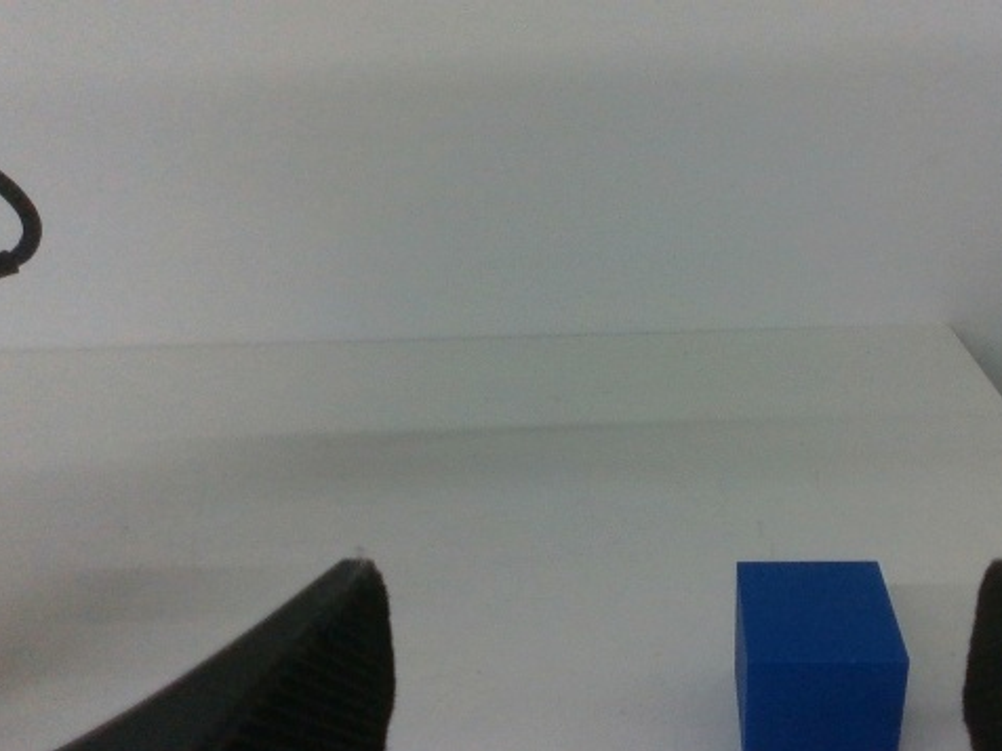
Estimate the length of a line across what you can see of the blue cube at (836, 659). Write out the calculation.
Real size ~ 5.2 cm
Endpoints: (737, 659), (908, 659)
Apparent size = 908 - 737 = 171 px
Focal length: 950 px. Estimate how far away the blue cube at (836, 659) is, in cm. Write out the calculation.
Depth = focal length * real size / apparent size = 950 * 5.2 / 171 = 28.9 cm
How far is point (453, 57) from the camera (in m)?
0.57
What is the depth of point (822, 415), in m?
0.54
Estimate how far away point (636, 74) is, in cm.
57.2
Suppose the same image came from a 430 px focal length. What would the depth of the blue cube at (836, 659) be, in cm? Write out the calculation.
Depth = focal length * real size / apparent size = 430 * 5.2 / 171 = 13.1 cm
